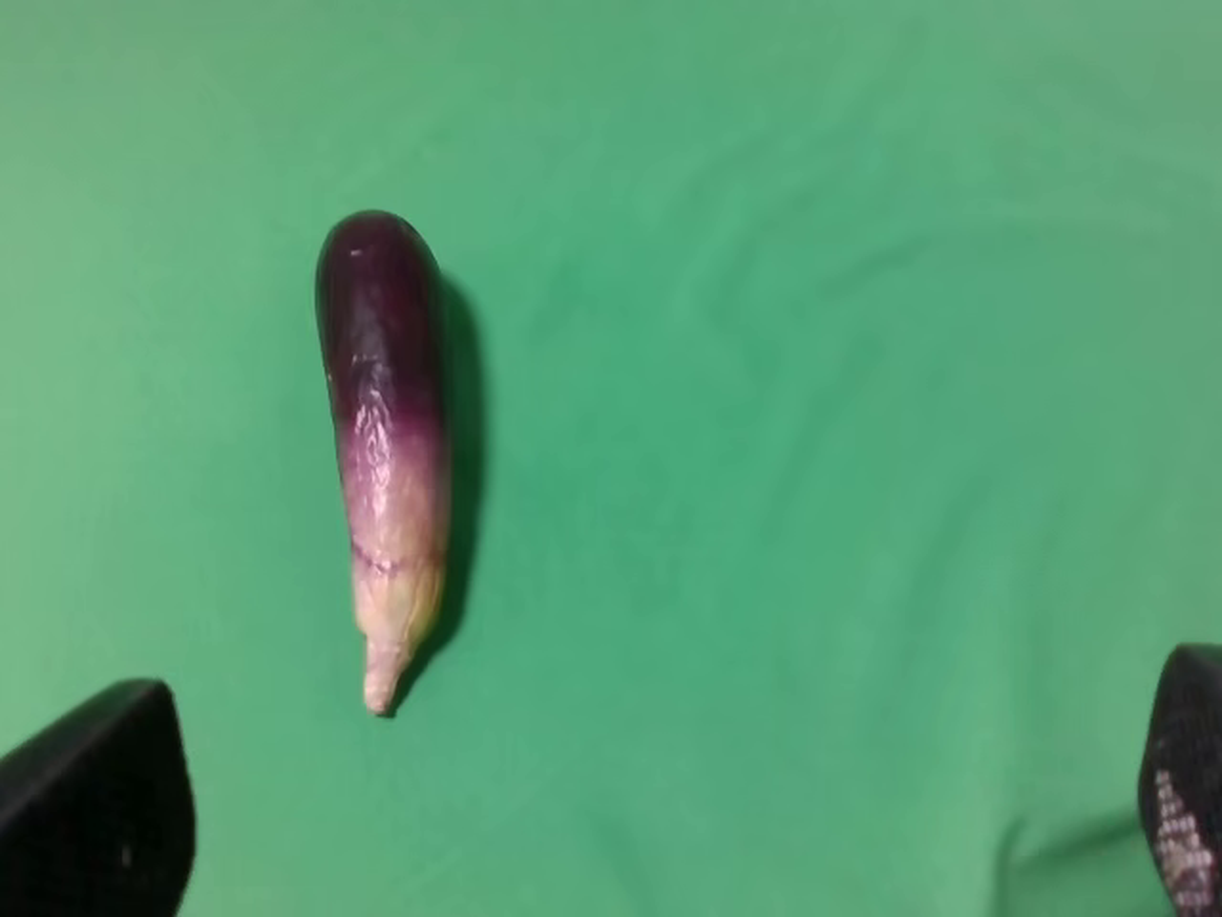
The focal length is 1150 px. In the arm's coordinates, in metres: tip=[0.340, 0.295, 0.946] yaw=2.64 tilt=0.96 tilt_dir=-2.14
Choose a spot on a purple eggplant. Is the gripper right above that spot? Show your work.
Purple eggplant: at (388, 440)
Where the gripper would land: below the picture
Offset right in the picture: about -0.055 m
Offset up in the picture: about 0.152 m
Picture right, in the arm's axes = (cos(yaw), sin(yaw)) = (cos(2.64), sin(2.64)) = (-0.877, 0.481)
Picture up, in the arm's axes = (-sin(yaw), cos(yaw)) = (-0.481, -0.877)
Move = offset right * picture right + offset up * picture up = -0.055 * (-0.877, 0.481) + 0.152 * (-0.481, -0.877) = (-0.025, -0.160) m
Target = tip + move = (0.340, 0.295) + (-0.025, -0.160) = (0.315, 0.135) m
Distance to move = sqrt((-0.025)^2 + (-0.160)^2) = 0.162 m
Lined up (within 0.02 m)? 0.162 >= 0.02, so no
